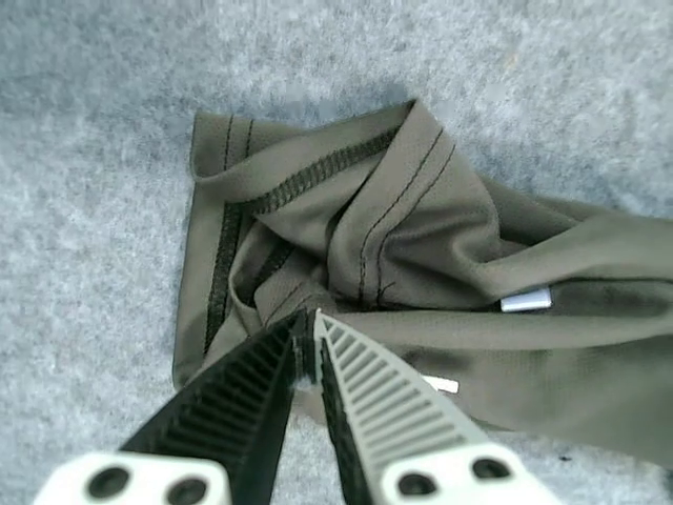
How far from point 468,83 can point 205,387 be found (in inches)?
4.91

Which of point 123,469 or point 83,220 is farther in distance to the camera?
point 83,220

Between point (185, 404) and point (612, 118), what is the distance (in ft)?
0.53

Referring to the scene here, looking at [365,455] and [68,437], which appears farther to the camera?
[68,437]

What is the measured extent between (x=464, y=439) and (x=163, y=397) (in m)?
0.14

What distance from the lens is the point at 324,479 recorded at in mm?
204

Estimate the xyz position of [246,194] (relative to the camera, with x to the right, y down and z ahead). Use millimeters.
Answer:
(-26, -18, 154)

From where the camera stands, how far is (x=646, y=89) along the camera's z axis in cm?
16.0

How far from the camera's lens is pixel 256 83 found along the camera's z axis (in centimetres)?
15.6

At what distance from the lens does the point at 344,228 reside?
0.16m

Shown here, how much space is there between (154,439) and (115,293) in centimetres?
10.8

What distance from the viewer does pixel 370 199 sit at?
15.3 cm

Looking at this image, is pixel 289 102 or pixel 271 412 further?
pixel 289 102

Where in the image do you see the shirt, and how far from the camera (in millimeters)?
[421,274], 161 millimeters

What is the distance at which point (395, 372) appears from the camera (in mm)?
101

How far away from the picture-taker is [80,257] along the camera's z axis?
17.1 centimetres

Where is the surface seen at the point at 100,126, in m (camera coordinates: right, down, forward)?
(-0.075, -0.040, 0.158)

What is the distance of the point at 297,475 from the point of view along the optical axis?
0.20 meters
